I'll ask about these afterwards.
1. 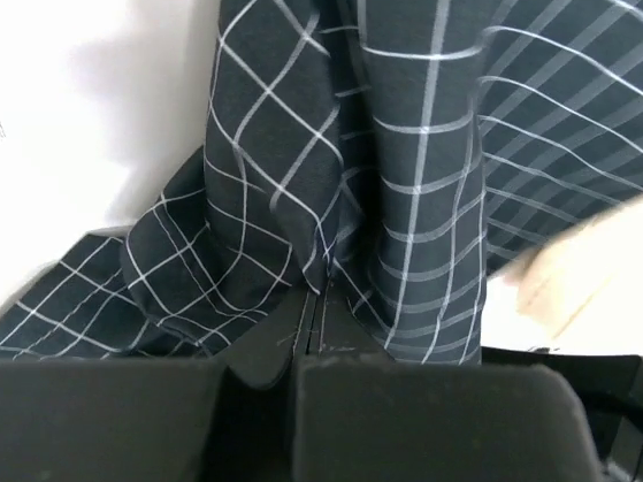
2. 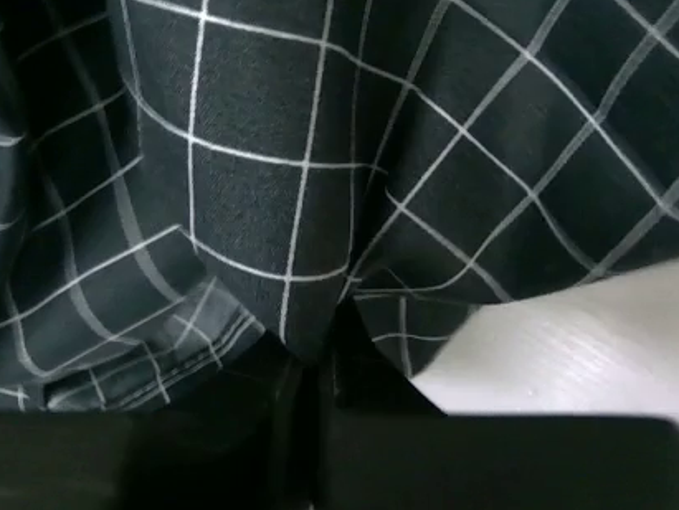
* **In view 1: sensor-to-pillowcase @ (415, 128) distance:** 10.2 centimetres
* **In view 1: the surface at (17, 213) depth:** 12.8 centimetres
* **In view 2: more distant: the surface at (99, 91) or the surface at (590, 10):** The surface at (99, 91)
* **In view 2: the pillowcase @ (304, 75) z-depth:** 9.9 centimetres
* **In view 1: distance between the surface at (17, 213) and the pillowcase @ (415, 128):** 11.2 centimetres
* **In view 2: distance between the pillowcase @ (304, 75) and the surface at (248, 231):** 2.7 centimetres
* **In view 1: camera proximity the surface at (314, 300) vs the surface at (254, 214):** The surface at (314, 300)
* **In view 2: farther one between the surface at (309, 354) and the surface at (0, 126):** The surface at (0, 126)
